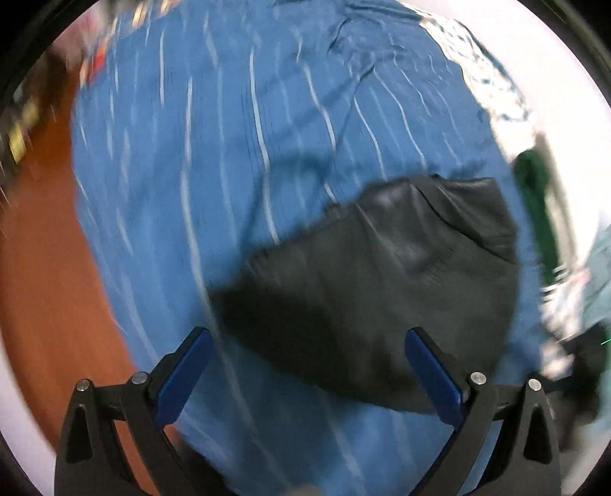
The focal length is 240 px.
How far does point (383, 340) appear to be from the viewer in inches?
6.84

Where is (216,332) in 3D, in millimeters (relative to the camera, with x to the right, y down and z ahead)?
(-61, 51, 151)

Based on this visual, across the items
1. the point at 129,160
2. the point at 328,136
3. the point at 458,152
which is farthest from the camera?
the point at 458,152

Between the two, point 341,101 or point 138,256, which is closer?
point 138,256

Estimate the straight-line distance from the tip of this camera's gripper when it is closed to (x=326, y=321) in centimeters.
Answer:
4.3

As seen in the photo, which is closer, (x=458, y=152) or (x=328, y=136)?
(x=328, y=136)

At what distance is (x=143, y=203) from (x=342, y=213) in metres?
0.159

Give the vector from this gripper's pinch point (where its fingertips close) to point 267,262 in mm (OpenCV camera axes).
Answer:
(-26, -32, 35)

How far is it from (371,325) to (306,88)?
232 millimetres

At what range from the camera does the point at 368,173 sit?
0.200 meters

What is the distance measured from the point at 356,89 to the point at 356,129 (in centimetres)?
6.6

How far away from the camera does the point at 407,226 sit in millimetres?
199

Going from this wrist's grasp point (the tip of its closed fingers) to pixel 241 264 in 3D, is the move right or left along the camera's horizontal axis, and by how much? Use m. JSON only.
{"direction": "left", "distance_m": 0.044}

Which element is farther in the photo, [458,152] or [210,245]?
[458,152]

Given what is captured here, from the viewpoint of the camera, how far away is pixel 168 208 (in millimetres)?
151

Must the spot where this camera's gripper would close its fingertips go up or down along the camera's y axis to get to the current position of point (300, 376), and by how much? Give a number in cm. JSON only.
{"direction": "down", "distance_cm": 5.3}

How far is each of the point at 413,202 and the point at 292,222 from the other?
0.398 feet

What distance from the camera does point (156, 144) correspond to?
14.7cm

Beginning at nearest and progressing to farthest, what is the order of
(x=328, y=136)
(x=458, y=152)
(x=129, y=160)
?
(x=129, y=160) < (x=328, y=136) < (x=458, y=152)

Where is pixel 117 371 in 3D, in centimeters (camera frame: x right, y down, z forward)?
(-14.7, 8.8, 12.4)

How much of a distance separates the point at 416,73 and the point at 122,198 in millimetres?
437

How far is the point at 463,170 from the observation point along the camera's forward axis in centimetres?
25.2

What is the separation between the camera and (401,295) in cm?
18.7

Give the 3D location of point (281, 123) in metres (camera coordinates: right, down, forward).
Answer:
(-0.020, -0.118, 0.180)

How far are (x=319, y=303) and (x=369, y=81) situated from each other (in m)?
0.266

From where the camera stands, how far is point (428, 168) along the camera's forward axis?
0.745ft

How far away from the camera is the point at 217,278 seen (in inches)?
6.14
